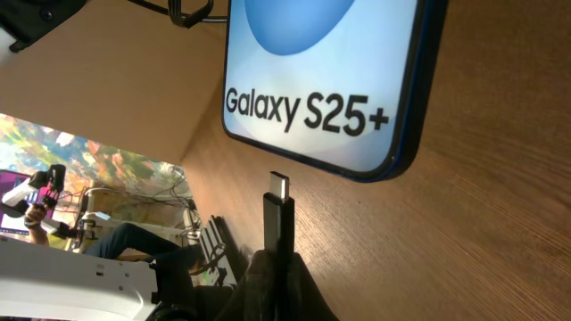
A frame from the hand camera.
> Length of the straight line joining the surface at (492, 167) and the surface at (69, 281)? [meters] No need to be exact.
0.41 meters
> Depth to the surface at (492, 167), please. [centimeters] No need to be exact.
26 centimeters
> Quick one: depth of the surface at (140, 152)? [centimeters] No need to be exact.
80 centimeters
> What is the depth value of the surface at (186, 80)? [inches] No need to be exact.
30 inches
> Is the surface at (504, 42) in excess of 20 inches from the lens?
Nope
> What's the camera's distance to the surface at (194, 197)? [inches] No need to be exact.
28 inches
